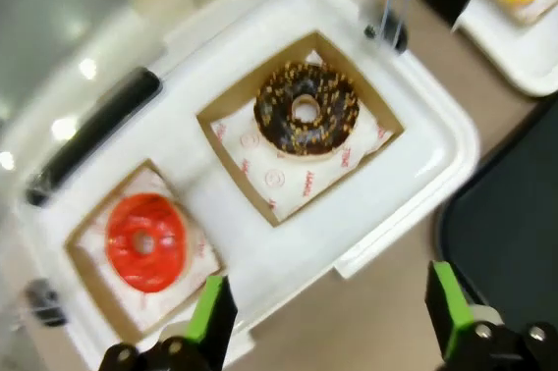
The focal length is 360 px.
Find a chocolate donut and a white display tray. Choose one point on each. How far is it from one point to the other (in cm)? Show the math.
Chocolate donut: pixel (321, 86), depth ≈ 30.7 cm
White display tray: pixel (352, 224), depth ≈ 31.7 cm
Offset in the image plane ≈ 12.5 cm
Depth offset = 31.7 - 30.7 = 1.0 cm
Total distance = √(offset in the image plane² + depth offset²) = √(12.5² + 1.0²) = 12.5 cm
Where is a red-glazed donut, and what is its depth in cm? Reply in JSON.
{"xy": [146, 235], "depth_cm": 29.9}
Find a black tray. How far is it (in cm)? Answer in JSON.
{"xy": [527, 232], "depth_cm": 30.3}
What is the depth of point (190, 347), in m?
0.092
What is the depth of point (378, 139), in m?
0.324
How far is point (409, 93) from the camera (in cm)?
32.4
